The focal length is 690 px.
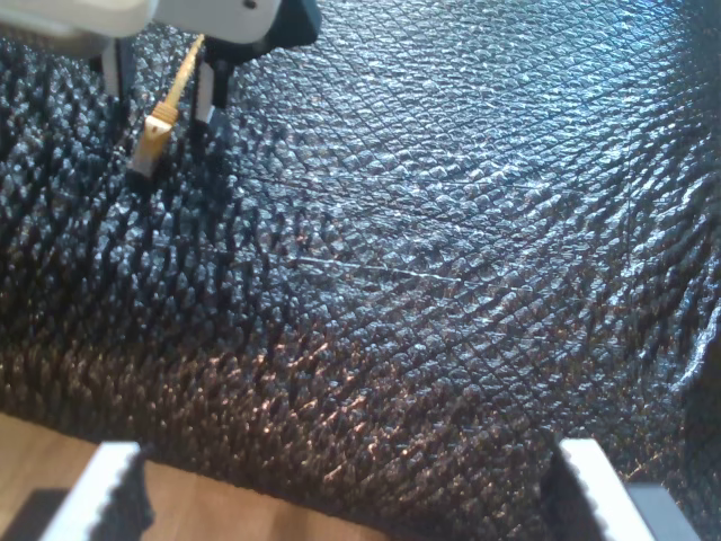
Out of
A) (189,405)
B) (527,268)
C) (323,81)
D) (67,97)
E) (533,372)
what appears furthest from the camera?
(323,81)

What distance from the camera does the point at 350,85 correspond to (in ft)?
1.223

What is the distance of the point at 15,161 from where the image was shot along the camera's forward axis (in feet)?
1.034

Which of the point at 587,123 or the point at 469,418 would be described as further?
the point at 587,123

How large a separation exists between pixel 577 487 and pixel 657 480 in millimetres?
180

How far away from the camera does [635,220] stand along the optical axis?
34.6 centimetres

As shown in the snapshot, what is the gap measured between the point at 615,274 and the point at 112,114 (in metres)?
0.256

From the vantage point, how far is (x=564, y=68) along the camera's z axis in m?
0.402

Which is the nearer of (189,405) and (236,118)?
(189,405)

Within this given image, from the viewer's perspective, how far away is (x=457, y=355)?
11.20 inches

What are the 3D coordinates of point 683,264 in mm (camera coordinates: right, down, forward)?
(156, -5, 337)

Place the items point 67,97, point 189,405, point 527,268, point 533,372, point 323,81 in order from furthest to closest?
point 323,81 → point 67,97 → point 527,268 → point 533,372 → point 189,405

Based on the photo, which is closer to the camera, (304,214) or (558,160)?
(304,214)

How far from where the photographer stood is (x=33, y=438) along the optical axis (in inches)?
10.16

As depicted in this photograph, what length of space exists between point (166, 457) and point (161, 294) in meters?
0.065

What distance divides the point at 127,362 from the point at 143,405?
0.018m

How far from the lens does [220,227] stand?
1.009ft

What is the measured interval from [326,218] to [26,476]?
159mm

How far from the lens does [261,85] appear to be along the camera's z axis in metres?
0.366

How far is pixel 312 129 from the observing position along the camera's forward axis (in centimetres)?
35.2

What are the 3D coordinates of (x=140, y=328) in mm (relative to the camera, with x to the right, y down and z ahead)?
(-88, 21, 274)

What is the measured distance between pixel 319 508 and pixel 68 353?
0.113 meters

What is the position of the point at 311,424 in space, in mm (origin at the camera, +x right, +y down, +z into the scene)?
(-19, 57, 263)
